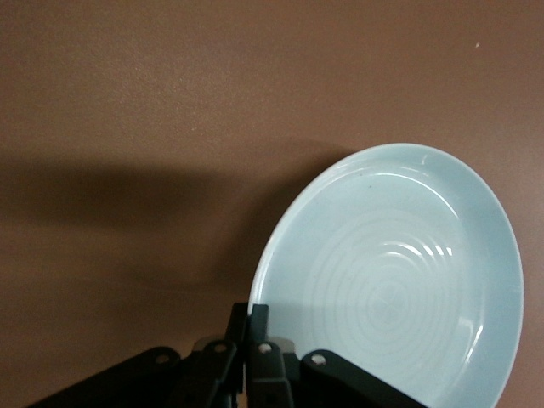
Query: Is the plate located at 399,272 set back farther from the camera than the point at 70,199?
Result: yes
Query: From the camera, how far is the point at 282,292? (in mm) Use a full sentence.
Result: From the viewpoint of this photo, the point at 282,292 is 172 millimeters away.
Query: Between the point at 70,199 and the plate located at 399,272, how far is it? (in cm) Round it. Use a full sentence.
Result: A string stretched from the plate located at 399,272 to the point at 70,199 would measure 19 centimeters.
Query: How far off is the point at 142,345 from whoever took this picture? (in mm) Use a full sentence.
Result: From the viewpoint of this photo, the point at 142,345 is 190 millimeters away.
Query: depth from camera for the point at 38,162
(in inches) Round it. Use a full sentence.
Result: Along the camera's viewing axis, the point at 38,162 is 6 inches out.
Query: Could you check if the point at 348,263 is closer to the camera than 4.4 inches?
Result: no
